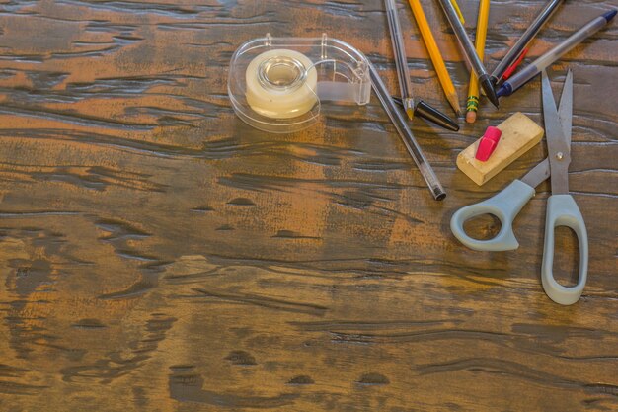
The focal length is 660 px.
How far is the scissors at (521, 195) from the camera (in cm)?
61.0
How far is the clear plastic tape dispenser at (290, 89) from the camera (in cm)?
68.2
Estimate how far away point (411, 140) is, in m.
0.658
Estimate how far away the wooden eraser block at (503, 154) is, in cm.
64.2
